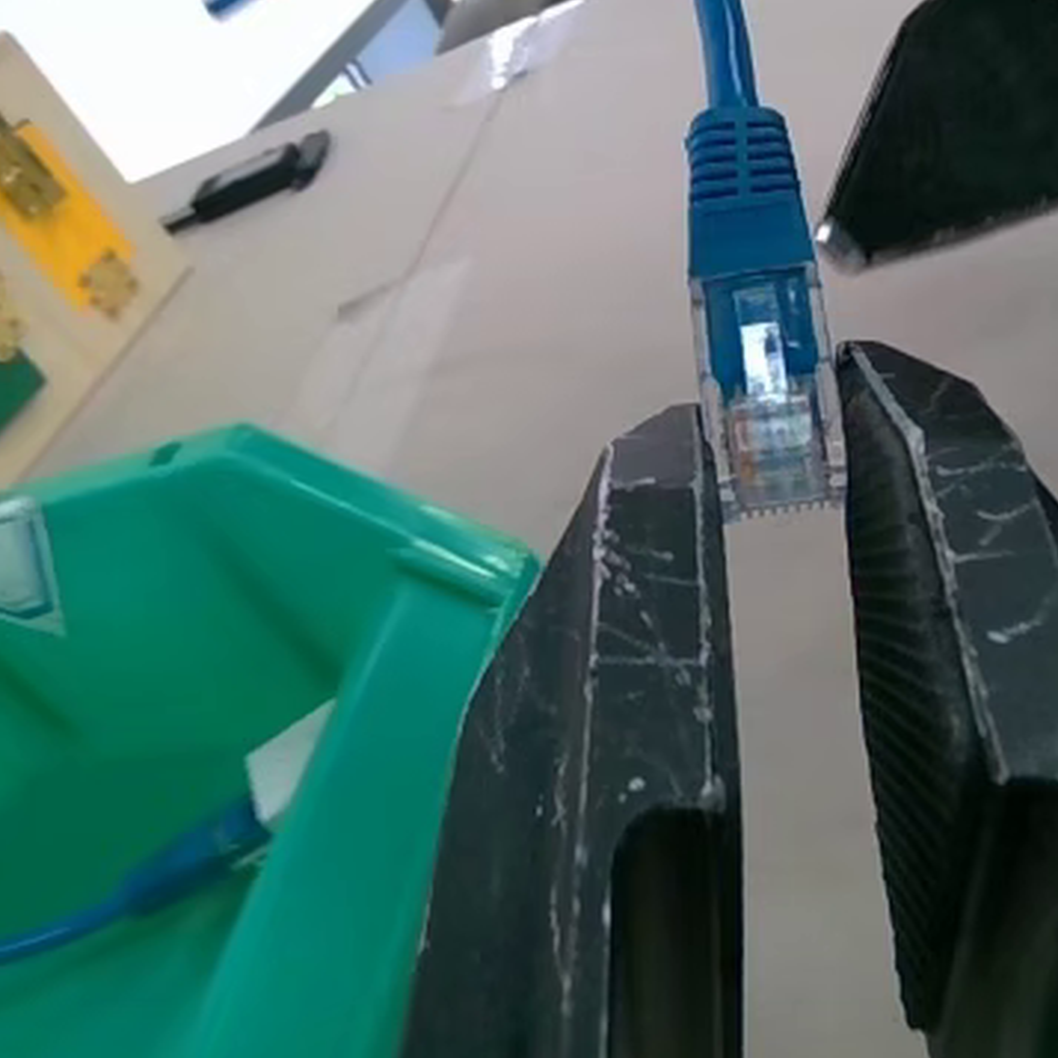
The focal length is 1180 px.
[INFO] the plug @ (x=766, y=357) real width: 1.2 cm
